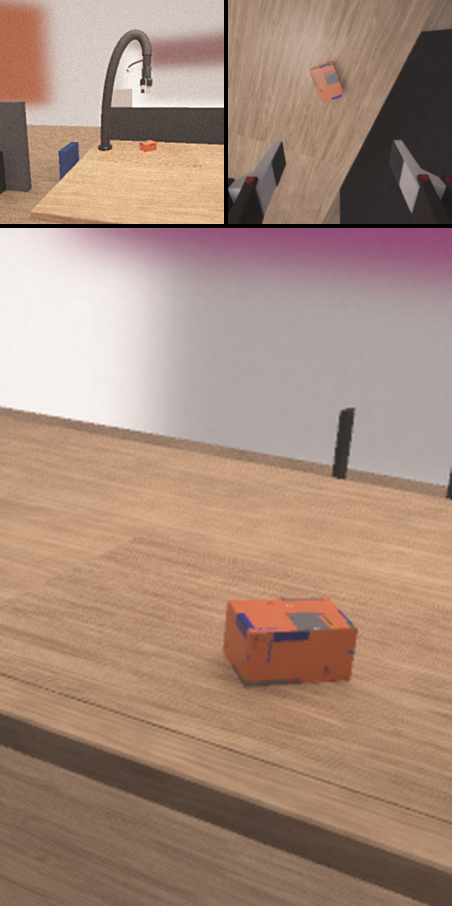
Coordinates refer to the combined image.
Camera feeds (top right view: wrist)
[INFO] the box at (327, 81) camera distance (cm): 41.6
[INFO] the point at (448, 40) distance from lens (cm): 87.7
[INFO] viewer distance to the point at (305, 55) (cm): 43.5
